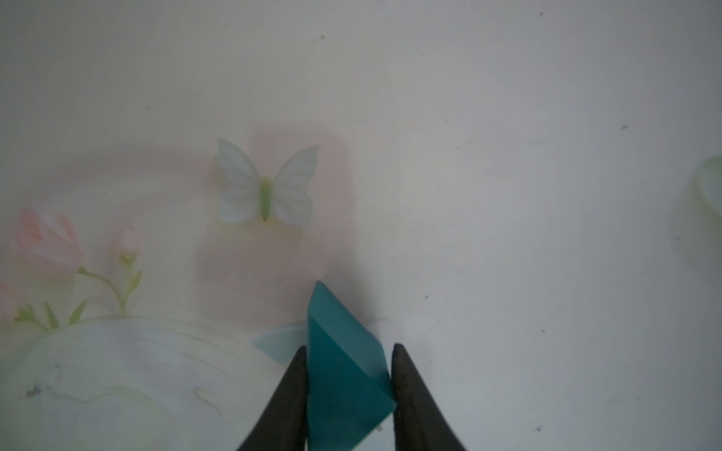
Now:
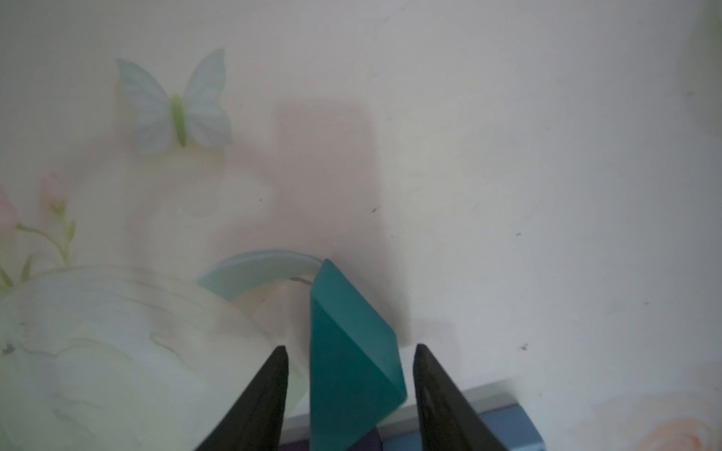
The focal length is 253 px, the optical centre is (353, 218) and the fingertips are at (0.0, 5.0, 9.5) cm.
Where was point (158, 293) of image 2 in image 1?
[211, 350]
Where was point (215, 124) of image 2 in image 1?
[298, 206]
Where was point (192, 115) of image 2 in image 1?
[279, 196]
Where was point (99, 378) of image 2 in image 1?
[128, 428]
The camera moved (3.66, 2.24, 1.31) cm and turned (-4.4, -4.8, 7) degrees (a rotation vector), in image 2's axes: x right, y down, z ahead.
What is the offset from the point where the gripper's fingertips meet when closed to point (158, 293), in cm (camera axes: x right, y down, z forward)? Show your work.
In image 1: (211, 350)
Lens distortion: small
Corrected for the turn = (211, 350) rotated by (4.4, 4.8, -7) degrees = (257, 335)
Disparity in x = 257 − 158 = 99 px
Pixels from centre = 257 − 353 = -96 px
Depth = (focal length × move right − pixels from centre × move ahead) ÷ disparity = (253 × 3.66 − (-96) × 1.31) ÷ 99 = (925.98 − (-125.76)) ÷ 99 = 1051.74 ÷ 99 = 10.6 cm
Right of the camera ≈ -8.2 cm
Down from the camera ≈ 2.9 cm
Offset = (right, down, depth) − fingertips = (-8.2, 2.9, 10.6) − (0.0, 5.0, 9.5) = (-8.2, -2.1, 1.1) cm
Is that point where the fingertips would close? no
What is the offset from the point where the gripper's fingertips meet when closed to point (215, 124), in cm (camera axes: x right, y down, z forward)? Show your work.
In image 1: (298, 206)
Lens distortion: small
Corrected for the turn = (298, 206) rotated by (4.4, 4.8, -7) degrees = (317, 192)
Disparity in x = 317 − 215 = 102 px
Pixels from centre = 317 − 353 = -36 px
Depth = (focal length × move right − pixels from centre × move ahead) ÷ disparity = (253 × 3.66 − (-36) × 1.31) ÷ 102 = (925.98 − (-47.16)) ÷ 102 = 973.14 ÷ 102 = 9.5 cm
Right of the camera ≈ -5.2 cm
Down from the camera ≈ -3.3 cm
Offset = (right, down, depth) − fingertips = (-5.2, -3.3, 9.5) − (0.0, 5.0, 9.5) = (-5.2, -8.3, 0.0) cm
Is that point where the fingertips would close? no
